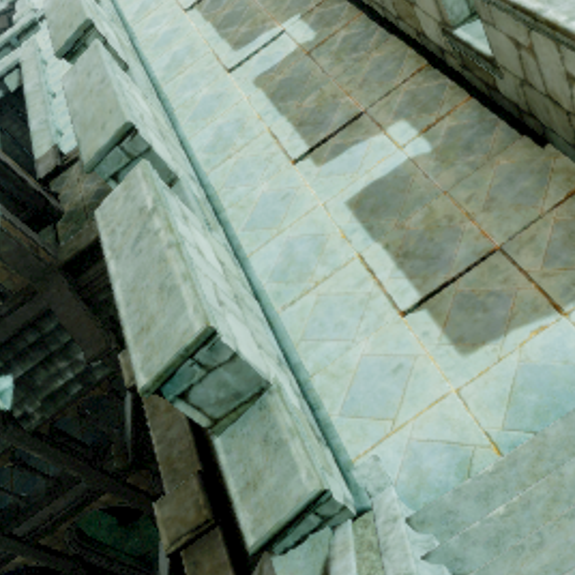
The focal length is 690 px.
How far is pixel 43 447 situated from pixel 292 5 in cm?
1338

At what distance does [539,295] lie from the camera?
4.78m

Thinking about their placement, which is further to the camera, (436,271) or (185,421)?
(185,421)

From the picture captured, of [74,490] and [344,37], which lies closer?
[344,37]

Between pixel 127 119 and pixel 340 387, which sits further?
pixel 127 119

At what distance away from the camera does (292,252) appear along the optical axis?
6.41 m

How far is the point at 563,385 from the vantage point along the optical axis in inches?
169

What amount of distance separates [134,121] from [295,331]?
2620 mm

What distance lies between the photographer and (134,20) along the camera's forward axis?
11994mm

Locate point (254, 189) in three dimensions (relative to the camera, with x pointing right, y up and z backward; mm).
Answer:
(-307, 1018, -7309)

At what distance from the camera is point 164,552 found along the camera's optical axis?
10.9 m

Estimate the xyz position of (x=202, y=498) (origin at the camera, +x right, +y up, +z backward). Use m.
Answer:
(-1.21, -3.16, -10.31)

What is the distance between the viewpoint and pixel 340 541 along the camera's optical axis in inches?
167

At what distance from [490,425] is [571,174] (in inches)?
85.6

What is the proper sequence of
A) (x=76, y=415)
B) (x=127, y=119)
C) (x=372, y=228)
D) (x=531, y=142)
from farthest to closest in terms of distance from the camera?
(x=76, y=415) > (x=127, y=119) > (x=372, y=228) > (x=531, y=142)

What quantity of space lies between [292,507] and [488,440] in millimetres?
1323

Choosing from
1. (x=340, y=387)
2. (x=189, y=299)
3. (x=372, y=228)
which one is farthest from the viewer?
(x=372, y=228)

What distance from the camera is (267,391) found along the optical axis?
4778 millimetres

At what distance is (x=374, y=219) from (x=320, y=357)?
1413 mm

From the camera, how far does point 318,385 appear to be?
532 centimetres

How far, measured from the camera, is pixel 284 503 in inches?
166

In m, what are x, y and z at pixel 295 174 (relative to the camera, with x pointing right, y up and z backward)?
(0.12, 1.15, -7.10)

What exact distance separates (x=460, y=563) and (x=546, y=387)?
136 centimetres
